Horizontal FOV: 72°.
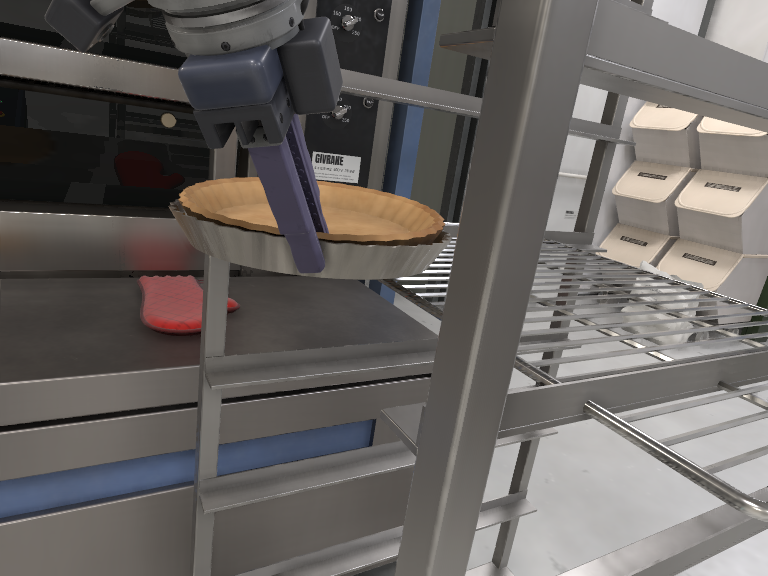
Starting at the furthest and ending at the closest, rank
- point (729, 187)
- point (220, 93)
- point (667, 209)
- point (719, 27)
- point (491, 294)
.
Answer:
point (719, 27) → point (667, 209) → point (729, 187) → point (220, 93) → point (491, 294)

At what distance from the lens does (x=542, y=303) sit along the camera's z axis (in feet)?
1.58

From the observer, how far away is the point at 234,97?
0.23 metres

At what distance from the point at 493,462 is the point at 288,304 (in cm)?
93.9

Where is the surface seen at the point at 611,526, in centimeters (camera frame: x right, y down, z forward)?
(63.9, 67.0, 147.5)

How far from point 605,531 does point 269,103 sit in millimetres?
1577

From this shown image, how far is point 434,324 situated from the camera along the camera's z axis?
2881 millimetres

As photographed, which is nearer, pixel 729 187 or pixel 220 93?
pixel 220 93

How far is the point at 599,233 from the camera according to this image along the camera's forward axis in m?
3.75

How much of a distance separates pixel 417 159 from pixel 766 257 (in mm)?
2196

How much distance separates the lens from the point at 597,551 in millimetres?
1371

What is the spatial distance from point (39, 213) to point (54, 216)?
26 mm

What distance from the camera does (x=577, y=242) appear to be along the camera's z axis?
2.834 ft

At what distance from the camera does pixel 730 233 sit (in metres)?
3.02

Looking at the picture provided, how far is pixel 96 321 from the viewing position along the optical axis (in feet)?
3.05

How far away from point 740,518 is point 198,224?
1.807 ft

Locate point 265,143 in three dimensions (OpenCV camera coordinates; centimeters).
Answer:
(-6.1, -7.5, 27.1)

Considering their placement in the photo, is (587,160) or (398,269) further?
(587,160)

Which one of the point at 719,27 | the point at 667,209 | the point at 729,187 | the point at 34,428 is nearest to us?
the point at 34,428

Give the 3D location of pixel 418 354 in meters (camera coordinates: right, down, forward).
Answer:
(0.050, 0.097, 0.764)

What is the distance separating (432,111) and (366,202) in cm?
284.9

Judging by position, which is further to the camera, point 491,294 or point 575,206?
point 575,206

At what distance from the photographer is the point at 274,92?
0.784 ft
